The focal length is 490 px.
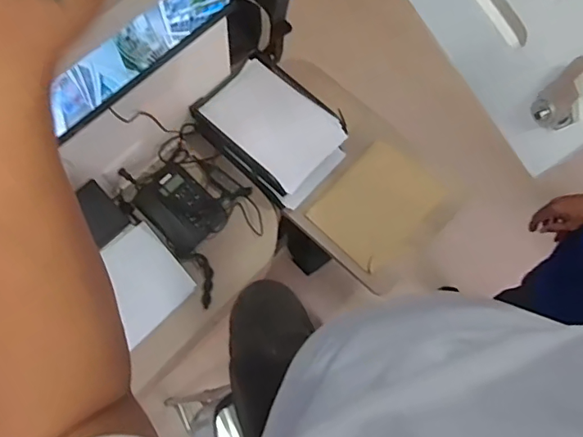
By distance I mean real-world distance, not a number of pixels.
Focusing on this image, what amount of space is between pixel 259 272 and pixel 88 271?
942mm

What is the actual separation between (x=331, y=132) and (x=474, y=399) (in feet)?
3.332

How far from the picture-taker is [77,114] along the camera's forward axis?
76.1cm

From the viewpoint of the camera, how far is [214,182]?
48.52 inches

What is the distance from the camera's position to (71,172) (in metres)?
1.062

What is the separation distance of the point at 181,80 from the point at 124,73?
0.417m

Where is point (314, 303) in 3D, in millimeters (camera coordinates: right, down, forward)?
(87, 332, 1916)

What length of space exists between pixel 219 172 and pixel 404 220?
0.533m

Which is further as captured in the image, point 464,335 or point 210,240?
point 210,240

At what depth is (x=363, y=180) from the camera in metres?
1.367

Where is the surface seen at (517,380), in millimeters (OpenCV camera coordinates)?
(135, 97, 298)

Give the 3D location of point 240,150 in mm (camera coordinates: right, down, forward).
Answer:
(-125, -167, 1185)

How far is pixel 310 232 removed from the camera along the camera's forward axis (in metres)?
1.286

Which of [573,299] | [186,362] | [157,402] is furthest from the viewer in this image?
[186,362]

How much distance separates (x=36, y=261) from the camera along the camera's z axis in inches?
9.86

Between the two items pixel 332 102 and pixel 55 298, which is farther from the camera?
pixel 332 102

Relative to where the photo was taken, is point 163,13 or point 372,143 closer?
point 163,13

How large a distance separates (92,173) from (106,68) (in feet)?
1.399

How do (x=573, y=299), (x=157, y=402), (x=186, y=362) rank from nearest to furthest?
(x=573, y=299)
(x=157, y=402)
(x=186, y=362)

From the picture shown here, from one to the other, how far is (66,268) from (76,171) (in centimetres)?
88.7

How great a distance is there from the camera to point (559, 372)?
29.0 cm

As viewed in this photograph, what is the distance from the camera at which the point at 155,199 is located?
1173 mm

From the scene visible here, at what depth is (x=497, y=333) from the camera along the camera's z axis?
1.193ft
